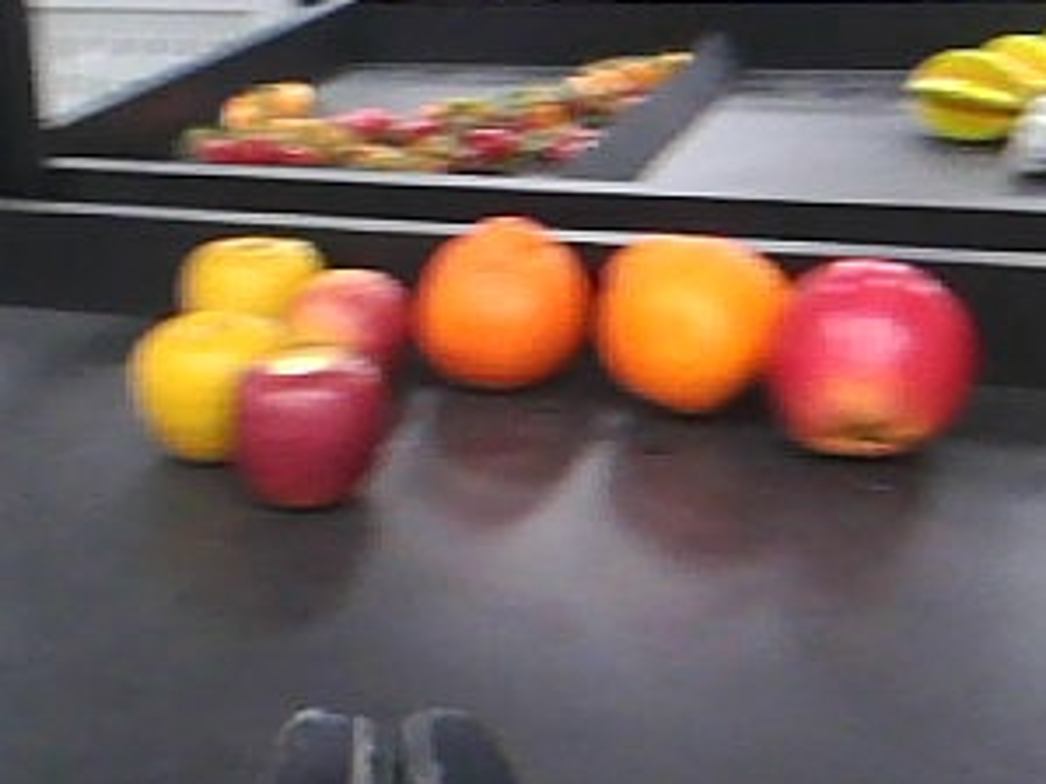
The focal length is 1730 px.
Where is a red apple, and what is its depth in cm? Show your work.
Pixel: (869, 376)
Opposite edges: (771, 358), (977, 358)
Apparent size = 977 - 771 = 206 px
Physical size: about 9.8 cm
Depth = focal length * physical size / apparent size = 1730 * 9.8 / 206 = 82.3 cm
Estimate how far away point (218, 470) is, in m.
0.888
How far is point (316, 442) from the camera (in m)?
0.809
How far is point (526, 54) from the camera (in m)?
1.817
